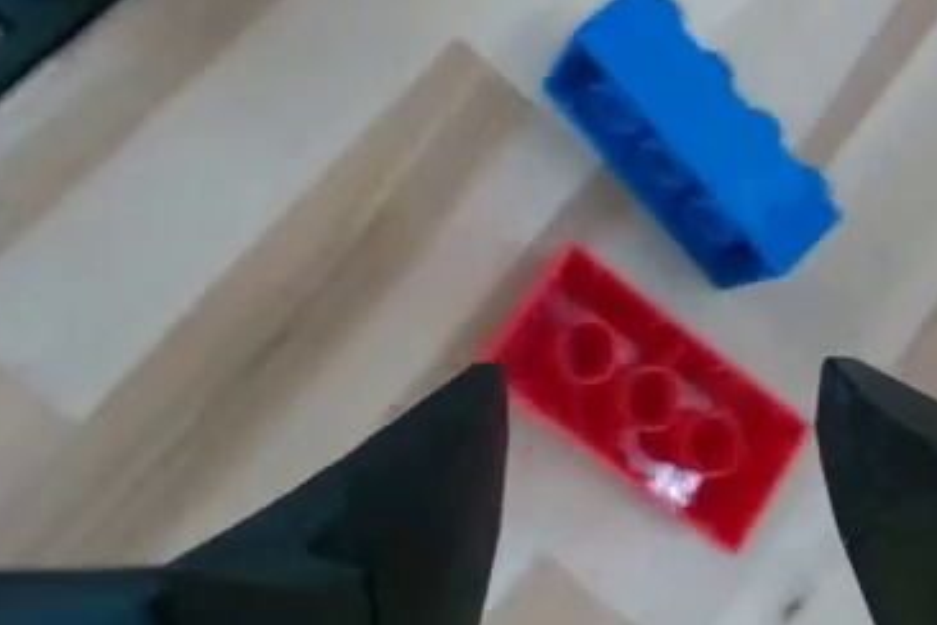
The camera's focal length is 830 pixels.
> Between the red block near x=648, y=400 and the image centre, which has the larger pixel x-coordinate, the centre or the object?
The object
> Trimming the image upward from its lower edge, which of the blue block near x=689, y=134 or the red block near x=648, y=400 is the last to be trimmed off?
The blue block
